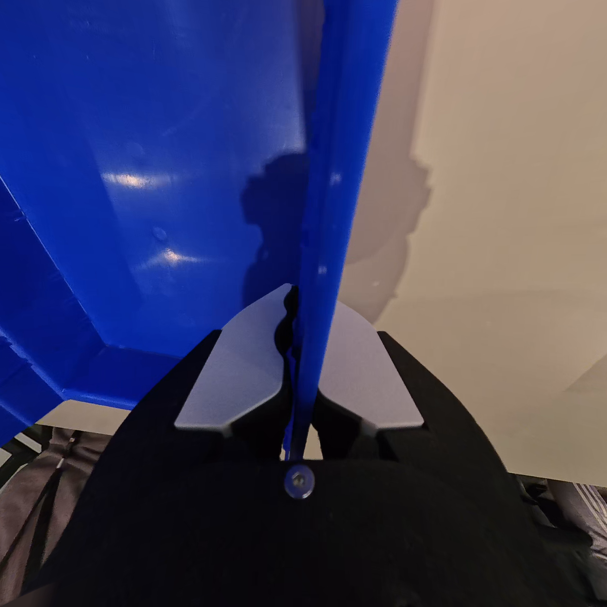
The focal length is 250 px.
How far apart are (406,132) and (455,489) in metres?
0.13

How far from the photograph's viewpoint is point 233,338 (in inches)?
3.65

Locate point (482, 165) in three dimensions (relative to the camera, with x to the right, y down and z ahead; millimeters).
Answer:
(82, -63, 116)

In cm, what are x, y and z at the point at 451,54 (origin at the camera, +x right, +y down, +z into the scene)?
(5.6, -9.3, 9.5)

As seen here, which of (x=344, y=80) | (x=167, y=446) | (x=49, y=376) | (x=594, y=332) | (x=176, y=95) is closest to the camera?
(x=344, y=80)

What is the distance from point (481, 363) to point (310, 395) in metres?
0.18

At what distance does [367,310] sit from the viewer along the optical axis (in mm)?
178

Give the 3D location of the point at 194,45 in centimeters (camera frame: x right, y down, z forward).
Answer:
(-4.4, -10.3, 10.2)

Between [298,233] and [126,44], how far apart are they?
0.10m

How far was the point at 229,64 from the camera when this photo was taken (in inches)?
4.08

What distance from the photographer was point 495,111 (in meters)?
0.10

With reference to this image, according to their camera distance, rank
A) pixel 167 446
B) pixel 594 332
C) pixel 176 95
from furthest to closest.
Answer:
pixel 594 332, pixel 176 95, pixel 167 446

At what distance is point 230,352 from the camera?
86mm

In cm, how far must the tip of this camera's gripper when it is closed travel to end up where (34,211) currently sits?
18.1

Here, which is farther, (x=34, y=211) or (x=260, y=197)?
(x=34, y=211)

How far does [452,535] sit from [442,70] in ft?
0.47

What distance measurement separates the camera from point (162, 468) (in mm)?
56

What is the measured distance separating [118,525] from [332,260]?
6.2 cm

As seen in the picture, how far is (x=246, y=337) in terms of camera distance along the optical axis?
0.09 metres

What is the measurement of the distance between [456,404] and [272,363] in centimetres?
5.4

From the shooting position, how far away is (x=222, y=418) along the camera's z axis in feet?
0.21

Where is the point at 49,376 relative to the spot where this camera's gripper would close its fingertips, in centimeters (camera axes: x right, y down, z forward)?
(-20.1, 6.4, 5.7)

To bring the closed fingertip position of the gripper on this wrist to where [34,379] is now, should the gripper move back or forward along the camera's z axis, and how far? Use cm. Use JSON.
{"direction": "forward", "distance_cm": 4.9}

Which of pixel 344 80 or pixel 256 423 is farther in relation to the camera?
pixel 256 423

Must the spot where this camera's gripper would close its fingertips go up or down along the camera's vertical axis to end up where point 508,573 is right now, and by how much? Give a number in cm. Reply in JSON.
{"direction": "down", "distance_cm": 4.8}

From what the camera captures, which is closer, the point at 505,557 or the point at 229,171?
the point at 505,557

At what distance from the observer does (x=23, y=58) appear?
0.11 metres
